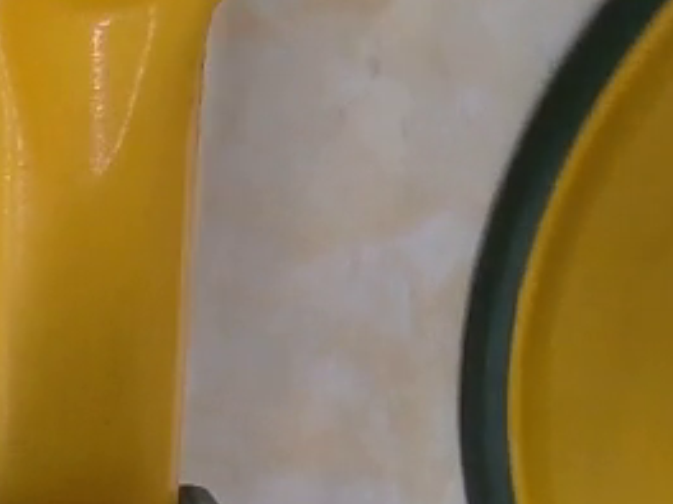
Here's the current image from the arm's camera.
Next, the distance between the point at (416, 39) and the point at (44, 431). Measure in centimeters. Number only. 10.8
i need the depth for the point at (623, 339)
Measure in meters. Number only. 0.197
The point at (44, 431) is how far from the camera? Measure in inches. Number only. 4.5
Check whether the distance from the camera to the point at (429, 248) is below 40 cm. yes
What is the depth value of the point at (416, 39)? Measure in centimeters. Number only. 19.6
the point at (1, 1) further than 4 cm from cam yes
